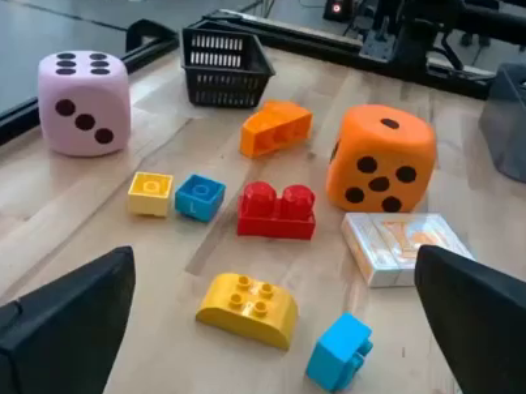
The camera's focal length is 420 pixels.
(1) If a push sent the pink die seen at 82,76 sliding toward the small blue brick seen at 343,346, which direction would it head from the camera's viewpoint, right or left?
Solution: right
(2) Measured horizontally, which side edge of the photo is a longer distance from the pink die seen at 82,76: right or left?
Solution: right
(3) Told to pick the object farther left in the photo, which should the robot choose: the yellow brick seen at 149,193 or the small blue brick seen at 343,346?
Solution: the yellow brick
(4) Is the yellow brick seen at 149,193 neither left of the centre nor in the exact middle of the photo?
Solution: no
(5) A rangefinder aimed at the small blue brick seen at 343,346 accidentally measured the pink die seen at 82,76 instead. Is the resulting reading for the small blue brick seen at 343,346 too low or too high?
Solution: too high
